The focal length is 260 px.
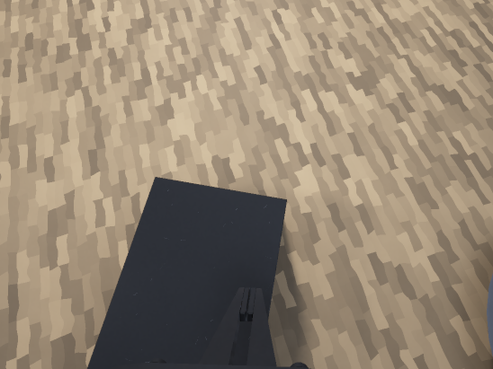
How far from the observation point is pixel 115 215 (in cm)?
31.1

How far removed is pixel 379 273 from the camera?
0.27 meters

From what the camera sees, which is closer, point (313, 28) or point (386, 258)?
point (386, 258)

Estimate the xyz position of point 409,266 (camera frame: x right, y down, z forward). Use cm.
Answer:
(17.7, 8.9, 26.7)

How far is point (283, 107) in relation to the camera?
34.4 centimetres

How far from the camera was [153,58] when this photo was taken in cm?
38.7

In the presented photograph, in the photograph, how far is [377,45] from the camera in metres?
0.37

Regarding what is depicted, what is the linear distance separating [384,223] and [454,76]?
25.1 cm

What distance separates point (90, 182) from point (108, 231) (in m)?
0.07

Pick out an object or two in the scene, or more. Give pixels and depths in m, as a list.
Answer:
- box (189, 274): 0.217 m

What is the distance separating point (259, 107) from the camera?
34.7 cm

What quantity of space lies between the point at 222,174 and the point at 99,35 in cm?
30.0

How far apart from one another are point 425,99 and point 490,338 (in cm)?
28.1

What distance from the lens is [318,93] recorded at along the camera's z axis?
13.70 inches

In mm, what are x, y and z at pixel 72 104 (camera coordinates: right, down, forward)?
(-231, -108, 368)

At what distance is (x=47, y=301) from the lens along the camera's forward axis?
28.6 centimetres
